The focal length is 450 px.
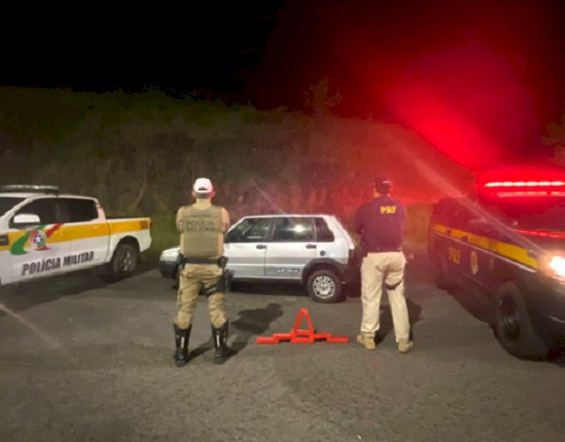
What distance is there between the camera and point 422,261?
1302 centimetres

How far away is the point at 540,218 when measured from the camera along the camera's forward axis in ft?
19.4

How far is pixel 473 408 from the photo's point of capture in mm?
3918

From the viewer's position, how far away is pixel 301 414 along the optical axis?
3.79 meters

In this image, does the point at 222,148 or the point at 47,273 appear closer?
the point at 47,273

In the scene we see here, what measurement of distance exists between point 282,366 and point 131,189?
1327cm

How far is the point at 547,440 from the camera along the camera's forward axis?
3393 mm

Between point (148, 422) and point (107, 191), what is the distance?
14.3 m

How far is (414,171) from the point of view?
19.6 metres

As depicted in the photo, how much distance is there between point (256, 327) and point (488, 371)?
120 inches

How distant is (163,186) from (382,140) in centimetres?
945

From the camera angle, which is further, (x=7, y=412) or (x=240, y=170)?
(x=240, y=170)

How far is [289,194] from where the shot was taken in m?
17.9

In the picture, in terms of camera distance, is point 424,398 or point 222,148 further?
point 222,148

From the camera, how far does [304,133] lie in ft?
61.1

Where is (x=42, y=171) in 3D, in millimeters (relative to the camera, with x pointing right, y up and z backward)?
(-8750, 1788, -16547)

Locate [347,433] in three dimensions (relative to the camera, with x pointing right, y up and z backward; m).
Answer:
(0.50, -1.63, -3.49)

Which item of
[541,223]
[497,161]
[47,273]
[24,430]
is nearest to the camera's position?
[24,430]

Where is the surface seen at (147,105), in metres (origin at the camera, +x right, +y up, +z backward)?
(-5.27, 4.52, -17.67)

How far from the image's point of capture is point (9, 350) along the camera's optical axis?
545cm

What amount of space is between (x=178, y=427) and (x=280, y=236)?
489cm

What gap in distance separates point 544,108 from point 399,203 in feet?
65.3

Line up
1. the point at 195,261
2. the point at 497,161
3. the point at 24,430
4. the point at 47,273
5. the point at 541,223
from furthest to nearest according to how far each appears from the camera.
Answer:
1. the point at 497,161
2. the point at 47,273
3. the point at 541,223
4. the point at 195,261
5. the point at 24,430
